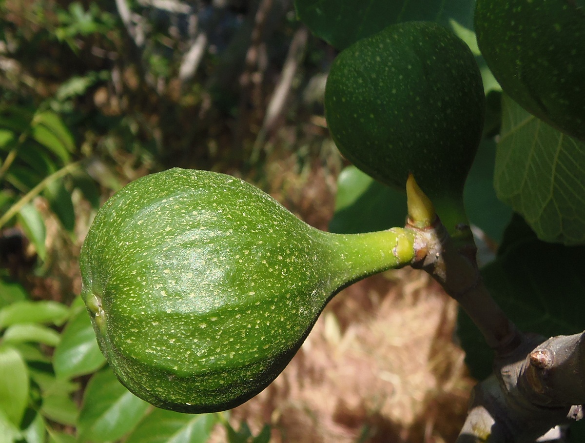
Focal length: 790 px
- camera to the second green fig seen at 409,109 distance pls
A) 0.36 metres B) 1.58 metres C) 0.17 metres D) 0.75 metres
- C
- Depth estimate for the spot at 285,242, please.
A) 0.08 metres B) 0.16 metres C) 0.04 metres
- B
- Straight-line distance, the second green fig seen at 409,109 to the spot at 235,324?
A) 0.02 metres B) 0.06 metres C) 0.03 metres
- B
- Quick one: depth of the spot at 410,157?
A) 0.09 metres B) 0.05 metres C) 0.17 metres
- C
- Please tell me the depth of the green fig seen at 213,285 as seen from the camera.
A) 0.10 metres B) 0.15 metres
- B
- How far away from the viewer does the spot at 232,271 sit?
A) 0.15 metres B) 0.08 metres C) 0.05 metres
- A
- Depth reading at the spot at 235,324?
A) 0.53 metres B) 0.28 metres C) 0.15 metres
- C
